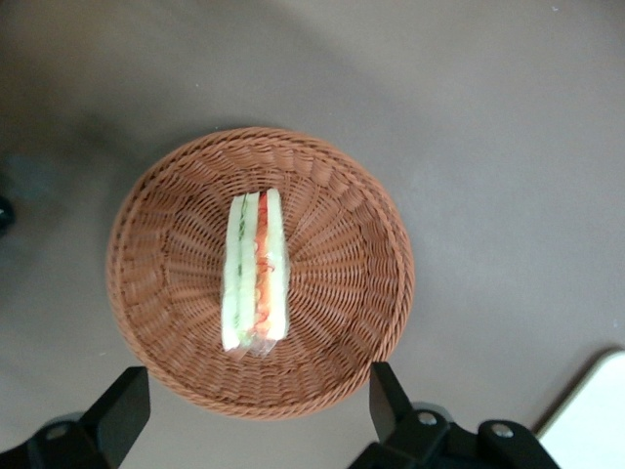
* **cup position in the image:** no cup visible
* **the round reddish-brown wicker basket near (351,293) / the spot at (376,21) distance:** 10.8 inches
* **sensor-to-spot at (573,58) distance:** 14.9 inches
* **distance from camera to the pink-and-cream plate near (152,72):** no pink-and-cream plate in this image
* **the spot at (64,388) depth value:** 17.3 inches
